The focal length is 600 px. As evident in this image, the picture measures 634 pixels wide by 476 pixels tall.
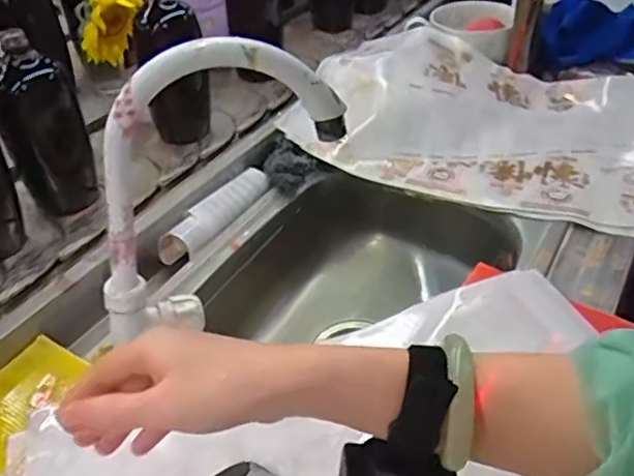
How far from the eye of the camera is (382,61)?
2.862ft

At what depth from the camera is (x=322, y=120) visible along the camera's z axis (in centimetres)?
45.2

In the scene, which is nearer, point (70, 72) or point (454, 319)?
point (454, 319)

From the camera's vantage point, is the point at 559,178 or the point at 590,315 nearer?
the point at 590,315

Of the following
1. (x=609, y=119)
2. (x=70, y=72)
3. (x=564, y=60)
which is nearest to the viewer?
(x=609, y=119)

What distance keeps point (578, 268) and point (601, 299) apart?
53mm

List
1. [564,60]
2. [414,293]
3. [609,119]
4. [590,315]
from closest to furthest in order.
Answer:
[590,315]
[414,293]
[609,119]
[564,60]

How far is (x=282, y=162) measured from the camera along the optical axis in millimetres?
768

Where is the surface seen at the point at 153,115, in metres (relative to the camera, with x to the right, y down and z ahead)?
(-0.222, -0.167, 0.816)

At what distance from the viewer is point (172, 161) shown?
0.776 metres

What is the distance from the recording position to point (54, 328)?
588 mm

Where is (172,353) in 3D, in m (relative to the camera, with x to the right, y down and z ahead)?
(-0.084, 0.067, 0.347)

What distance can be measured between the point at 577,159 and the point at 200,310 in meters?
0.550

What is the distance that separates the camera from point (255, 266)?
2.848 ft

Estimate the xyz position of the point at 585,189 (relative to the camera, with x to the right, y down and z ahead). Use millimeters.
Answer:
(337, -60, 751)

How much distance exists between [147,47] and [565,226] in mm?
560

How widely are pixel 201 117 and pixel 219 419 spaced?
0.591m

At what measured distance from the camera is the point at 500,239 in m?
0.740

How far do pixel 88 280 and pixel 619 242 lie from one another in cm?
57.0

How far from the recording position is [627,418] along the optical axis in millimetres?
291

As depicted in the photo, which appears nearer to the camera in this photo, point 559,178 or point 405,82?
point 559,178

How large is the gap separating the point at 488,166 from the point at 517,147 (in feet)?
0.301

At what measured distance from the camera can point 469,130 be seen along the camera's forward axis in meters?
0.869
